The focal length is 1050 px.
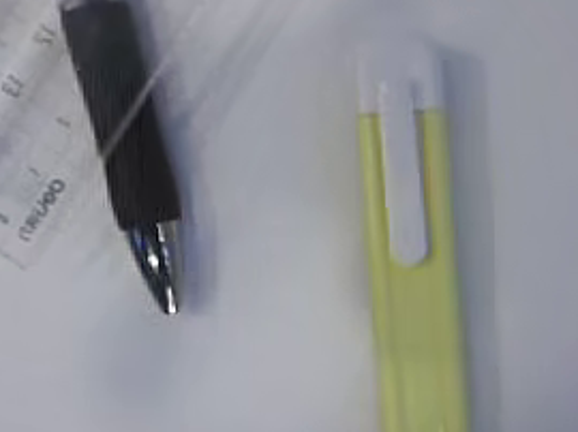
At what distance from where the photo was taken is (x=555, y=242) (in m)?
0.178

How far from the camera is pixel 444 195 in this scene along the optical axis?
17.2 centimetres

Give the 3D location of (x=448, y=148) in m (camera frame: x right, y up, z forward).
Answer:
(0.028, 0.012, 0.181)

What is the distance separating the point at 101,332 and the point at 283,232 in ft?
0.129

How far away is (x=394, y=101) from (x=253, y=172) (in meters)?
0.031

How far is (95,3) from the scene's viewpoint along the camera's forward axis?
181 mm

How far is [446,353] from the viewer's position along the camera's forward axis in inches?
6.83

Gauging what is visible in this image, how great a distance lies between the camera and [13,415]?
0.657 ft

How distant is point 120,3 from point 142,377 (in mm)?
67

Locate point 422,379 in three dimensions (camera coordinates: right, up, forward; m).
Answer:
(0.022, -0.027, 0.174)

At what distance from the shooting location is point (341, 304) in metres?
0.186

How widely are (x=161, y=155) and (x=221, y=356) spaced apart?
38 millimetres

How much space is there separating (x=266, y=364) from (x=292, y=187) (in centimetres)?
3.3

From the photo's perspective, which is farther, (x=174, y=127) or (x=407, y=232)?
(x=174, y=127)

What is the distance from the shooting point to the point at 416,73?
6.79 inches

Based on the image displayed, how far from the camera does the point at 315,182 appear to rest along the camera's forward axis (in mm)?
186

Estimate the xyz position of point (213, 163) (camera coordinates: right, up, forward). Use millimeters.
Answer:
(-13, 9, 190)

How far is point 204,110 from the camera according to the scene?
0.189 metres
